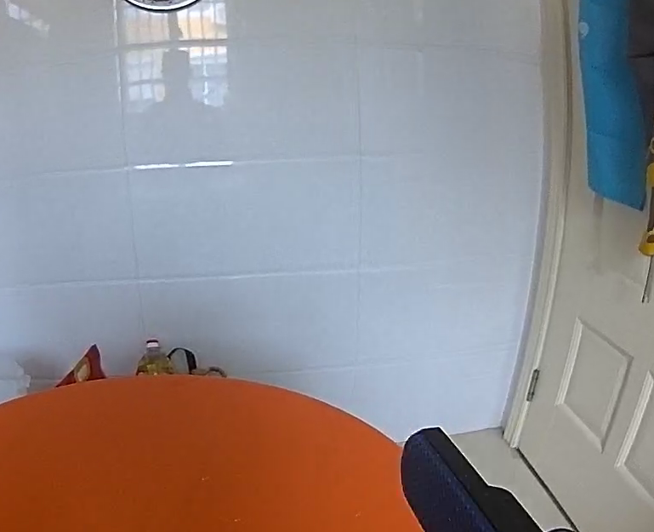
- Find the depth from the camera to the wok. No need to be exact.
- not in frame
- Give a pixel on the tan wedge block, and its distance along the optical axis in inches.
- not in this picture
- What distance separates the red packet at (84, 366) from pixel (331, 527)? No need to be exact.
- around 38 inches
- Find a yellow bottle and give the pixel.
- (155, 357)
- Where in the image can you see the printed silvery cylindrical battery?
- not in this picture
